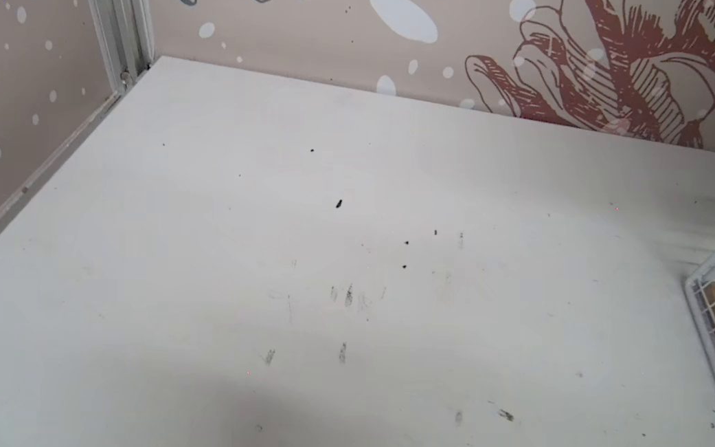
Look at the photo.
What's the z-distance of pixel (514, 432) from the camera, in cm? ~24.2 centimetres
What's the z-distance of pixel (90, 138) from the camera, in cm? ~34.8 centimetres
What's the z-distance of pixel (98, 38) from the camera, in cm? ~43.9 centimetres
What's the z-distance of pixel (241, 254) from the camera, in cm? ~29.2 centimetres
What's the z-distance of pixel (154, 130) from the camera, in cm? ~36.6 centimetres
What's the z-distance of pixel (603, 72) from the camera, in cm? ~44.5 centimetres
